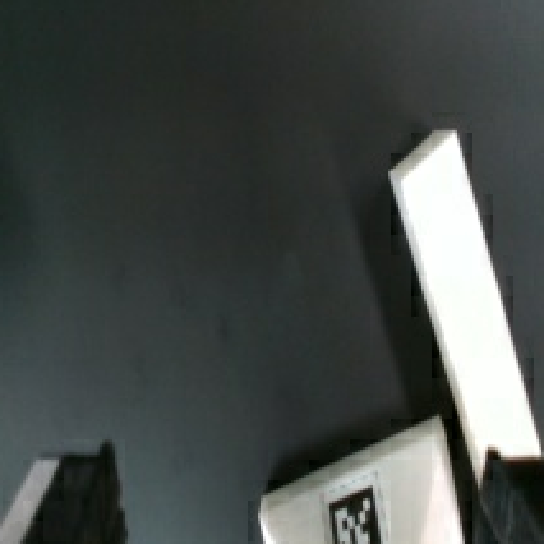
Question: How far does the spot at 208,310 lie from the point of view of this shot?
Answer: 18.9 cm

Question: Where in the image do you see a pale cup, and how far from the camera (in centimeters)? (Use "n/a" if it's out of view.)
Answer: n/a

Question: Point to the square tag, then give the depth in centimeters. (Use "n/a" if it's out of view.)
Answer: 366,509, 17.3 cm

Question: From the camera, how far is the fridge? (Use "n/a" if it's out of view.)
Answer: n/a

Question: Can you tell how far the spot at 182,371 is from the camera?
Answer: 19.3 cm

